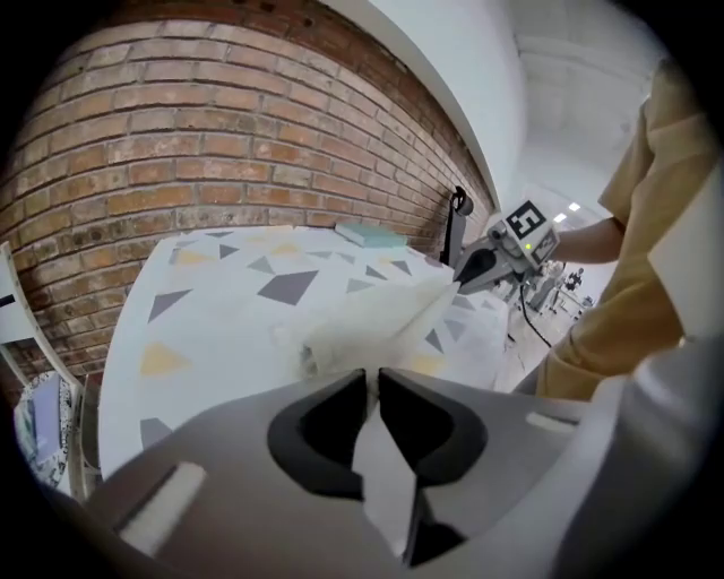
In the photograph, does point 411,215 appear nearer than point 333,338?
No

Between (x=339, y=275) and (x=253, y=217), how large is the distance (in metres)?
0.315

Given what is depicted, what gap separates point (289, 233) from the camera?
1.460 ft

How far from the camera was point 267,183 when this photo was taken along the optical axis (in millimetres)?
374

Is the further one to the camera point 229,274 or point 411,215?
point 411,215

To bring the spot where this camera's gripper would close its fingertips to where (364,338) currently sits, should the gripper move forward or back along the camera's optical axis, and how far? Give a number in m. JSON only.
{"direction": "forward", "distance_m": 0.085}

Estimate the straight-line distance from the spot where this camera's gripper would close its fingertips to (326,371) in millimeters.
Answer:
65

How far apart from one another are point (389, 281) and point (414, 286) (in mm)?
59

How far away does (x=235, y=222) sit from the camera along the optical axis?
37.0 centimetres

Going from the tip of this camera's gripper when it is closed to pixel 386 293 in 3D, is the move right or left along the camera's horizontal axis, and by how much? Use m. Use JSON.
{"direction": "right", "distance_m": 0.034}

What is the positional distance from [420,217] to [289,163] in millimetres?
779

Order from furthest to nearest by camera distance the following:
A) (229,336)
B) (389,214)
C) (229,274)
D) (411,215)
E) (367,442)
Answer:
(411,215)
(389,214)
(229,274)
(229,336)
(367,442)

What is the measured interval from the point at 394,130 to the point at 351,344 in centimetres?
74.8

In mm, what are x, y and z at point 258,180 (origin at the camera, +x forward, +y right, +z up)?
(354, -271, 276)

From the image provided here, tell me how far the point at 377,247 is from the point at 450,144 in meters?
0.846

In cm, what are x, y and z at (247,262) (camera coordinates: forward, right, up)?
(26.8, -20.8, 4.3)

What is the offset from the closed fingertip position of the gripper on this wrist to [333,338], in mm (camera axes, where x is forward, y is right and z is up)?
(75, -42, -5)

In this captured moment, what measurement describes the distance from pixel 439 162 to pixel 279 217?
0.887 m

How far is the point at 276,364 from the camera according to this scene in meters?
0.139

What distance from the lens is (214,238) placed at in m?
0.312

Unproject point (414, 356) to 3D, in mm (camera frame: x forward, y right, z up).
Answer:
(191, 62, -85)

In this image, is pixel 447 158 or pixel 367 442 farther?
pixel 447 158

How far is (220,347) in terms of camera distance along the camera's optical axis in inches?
5.15

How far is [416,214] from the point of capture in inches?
35.28

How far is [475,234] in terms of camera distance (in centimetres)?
207.1

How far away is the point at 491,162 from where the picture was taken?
2.998ft

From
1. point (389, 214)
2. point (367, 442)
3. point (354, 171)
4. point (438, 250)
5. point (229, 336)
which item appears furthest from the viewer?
point (438, 250)
